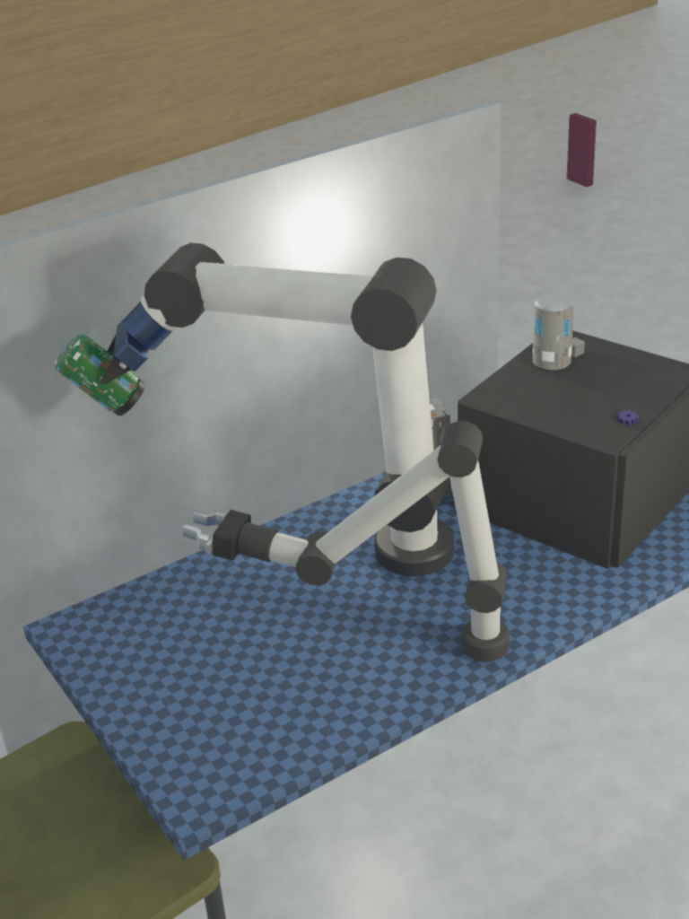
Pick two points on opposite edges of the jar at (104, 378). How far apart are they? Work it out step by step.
Actual span ≈ 14.7 cm
Endpoints: (65, 348), (135, 402)
Apparent span = √((135 - 65)² + (402 - 348)²) = 88 px
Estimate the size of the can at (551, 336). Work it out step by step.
Actual span ≈ 13.4 cm
Endpoints: (550, 371), (554, 293)
Apparent span = √((554 - 550)² + (371 - 293)²) = 78 px
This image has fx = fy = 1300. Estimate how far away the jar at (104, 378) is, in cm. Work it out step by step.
Distance from the camera = focal length × actual span / apparent span = 1300 × 14.7 / 88 = 217.2 cm
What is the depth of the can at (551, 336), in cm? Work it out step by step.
Distance from the camera = focal length × actual span / apparent span = 1300 × 13.4 / 78 = 223.3 cm
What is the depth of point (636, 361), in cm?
227.3
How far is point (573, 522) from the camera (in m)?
2.152
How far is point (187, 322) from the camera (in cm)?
213.1
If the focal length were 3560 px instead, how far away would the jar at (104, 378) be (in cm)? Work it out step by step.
Distance from the camera = focal length × actual span / apparent span = 3560 × 14.7 / 88 = 594.7 cm
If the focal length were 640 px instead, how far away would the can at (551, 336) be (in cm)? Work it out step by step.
Distance from the camera = focal length × actual span / apparent span = 640 × 13.4 / 78 = 109.9 cm
